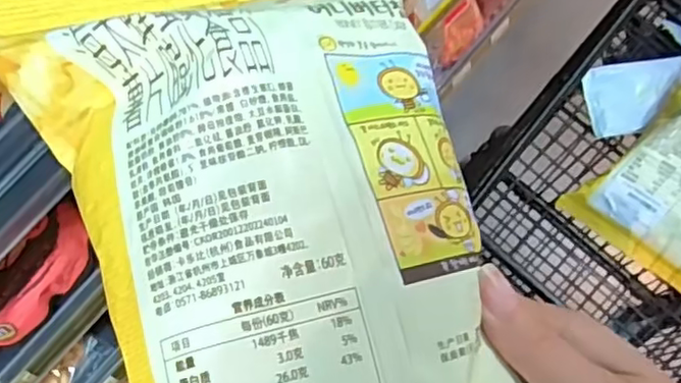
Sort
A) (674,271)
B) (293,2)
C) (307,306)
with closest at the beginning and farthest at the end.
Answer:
(307,306), (293,2), (674,271)

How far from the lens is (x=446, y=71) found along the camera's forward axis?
1.40 metres

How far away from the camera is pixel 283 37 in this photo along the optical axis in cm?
21.8

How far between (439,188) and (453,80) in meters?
1.24

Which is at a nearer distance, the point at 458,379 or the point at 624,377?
the point at 458,379

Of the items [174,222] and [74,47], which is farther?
[74,47]

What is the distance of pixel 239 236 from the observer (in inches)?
7.35

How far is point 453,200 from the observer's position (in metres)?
0.22

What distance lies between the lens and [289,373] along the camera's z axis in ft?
0.58

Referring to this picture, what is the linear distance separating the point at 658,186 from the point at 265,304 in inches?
24.64

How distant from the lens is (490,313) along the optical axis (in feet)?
0.75

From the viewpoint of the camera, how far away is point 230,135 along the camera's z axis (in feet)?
0.65

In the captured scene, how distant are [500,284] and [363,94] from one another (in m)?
0.08

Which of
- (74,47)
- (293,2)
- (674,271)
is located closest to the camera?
(74,47)

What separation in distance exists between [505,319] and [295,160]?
0.09 metres

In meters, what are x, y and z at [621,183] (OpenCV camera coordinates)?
(0.289, -0.003, 0.715)

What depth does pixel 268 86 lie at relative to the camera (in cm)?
20.6

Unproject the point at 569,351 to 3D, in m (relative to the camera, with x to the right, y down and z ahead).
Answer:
(0.078, 0.057, 0.225)

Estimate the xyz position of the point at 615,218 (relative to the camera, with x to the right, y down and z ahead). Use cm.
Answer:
(28.7, 3.4, 71.7)

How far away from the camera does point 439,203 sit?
0.713 ft

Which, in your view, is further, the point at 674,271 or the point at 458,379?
the point at 674,271
